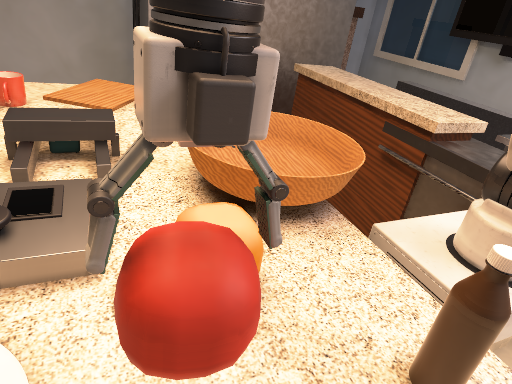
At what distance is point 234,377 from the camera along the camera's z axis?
1.445 feet

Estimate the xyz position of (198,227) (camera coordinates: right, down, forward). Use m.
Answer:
(-0.044, 0.027, 0.274)

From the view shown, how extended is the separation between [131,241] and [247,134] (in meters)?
0.513

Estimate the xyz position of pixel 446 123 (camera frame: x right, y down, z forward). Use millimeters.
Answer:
(840, -302, 1567)

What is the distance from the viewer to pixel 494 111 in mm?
2807

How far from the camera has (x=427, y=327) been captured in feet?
1.832

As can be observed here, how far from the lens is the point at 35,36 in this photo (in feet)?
10.005

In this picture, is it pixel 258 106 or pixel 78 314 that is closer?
pixel 258 106

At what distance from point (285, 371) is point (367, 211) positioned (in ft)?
5.560

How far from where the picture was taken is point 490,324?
0.375 m

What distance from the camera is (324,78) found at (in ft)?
7.421

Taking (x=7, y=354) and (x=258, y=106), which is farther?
(x=7, y=354)

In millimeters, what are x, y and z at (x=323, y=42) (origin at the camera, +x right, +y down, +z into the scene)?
(568, -1257, 2986)

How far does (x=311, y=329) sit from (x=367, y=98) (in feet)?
5.435

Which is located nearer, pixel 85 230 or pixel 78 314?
pixel 78 314

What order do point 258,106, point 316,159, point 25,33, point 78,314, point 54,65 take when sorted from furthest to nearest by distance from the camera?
point 54,65, point 25,33, point 316,159, point 78,314, point 258,106

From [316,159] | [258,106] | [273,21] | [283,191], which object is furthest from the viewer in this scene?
[273,21]

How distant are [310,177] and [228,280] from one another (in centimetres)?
46.9

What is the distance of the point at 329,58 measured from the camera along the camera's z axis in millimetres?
3082

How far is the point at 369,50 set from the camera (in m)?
4.315

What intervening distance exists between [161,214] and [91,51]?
10.343 ft

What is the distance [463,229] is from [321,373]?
50.0 cm

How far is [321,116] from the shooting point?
2.373 metres
